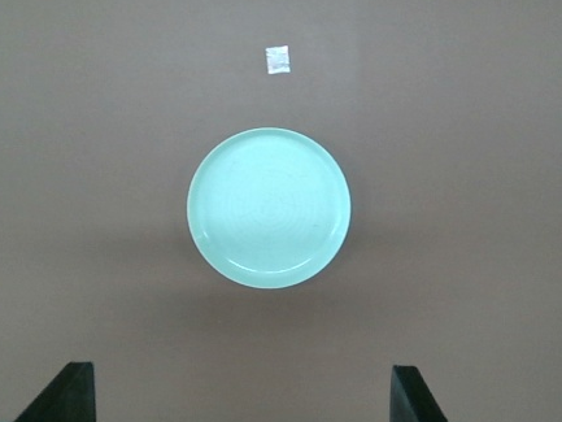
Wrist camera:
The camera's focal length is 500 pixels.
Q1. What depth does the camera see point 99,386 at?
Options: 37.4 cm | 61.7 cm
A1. 61.7 cm

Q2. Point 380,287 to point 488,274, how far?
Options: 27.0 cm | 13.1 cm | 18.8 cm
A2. 13.1 cm

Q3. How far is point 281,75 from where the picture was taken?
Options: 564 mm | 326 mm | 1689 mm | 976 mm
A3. 564 mm

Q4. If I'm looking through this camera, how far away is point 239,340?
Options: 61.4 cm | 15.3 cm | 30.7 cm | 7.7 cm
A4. 61.4 cm

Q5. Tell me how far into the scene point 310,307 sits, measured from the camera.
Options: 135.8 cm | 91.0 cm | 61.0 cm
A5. 61.0 cm

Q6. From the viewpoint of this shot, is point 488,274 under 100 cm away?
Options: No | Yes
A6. Yes

